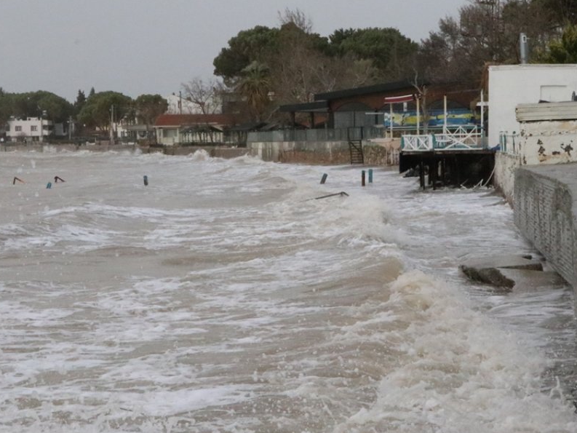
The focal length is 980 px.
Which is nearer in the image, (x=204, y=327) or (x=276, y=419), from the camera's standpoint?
(x=276, y=419)

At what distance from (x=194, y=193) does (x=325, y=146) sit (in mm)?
27378

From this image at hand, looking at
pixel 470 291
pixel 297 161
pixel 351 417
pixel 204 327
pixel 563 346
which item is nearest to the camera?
pixel 351 417

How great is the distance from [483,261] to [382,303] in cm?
279

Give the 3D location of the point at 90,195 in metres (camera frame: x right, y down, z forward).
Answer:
(-7.64, -0.82, 37.43)

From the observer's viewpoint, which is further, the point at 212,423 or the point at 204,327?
the point at 204,327

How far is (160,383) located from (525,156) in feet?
47.7

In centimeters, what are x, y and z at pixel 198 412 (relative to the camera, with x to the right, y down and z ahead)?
(-61, 132, 657)

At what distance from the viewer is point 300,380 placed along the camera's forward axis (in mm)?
7232

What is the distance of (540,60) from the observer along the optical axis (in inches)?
1717

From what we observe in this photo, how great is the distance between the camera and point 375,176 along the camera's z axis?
45.7 meters

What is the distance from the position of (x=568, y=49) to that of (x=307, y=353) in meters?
33.2

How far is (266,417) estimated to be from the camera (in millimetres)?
6386

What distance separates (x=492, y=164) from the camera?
3338cm

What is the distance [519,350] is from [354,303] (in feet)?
9.05

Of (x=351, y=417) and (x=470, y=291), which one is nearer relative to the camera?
(x=351, y=417)

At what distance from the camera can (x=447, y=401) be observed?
638cm

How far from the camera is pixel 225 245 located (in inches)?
669

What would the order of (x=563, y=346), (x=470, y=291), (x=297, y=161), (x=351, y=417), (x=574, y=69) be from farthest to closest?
1. (x=297, y=161)
2. (x=574, y=69)
3. (x=470, y=291)
4. (x=563, y=346)
5. (x=351, y=417)

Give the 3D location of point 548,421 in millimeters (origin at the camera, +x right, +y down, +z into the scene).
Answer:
(1517, 1197, 5790)

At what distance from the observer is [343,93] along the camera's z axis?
2544 inches

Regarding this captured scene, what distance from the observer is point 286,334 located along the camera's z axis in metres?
8.95

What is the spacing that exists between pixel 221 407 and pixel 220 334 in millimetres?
2447
